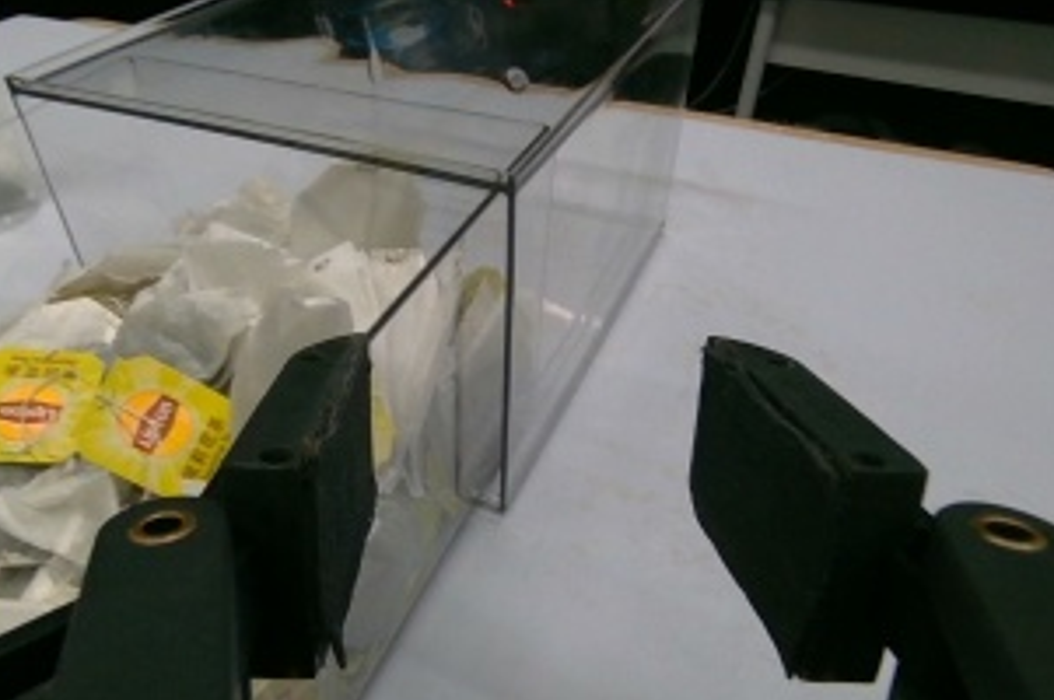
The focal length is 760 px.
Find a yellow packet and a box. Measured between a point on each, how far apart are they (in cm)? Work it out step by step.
Yellow packet: at (155, 421), depth ≈ 16.9 cm
Box: at (362, 148), depth ≈ 17.3 cm
Offset across the image ≈ 7.7 cm
Depth offset = 17.3 - 16.9 = 0.4 cm
Distance = sqrt(offset across the image^2 + depth offset^2) = sqrt(7.7^2 + 0.4^2) = 7.7 cm
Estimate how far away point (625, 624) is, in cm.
20.4
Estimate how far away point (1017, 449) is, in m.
0.25
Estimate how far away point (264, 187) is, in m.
0.21
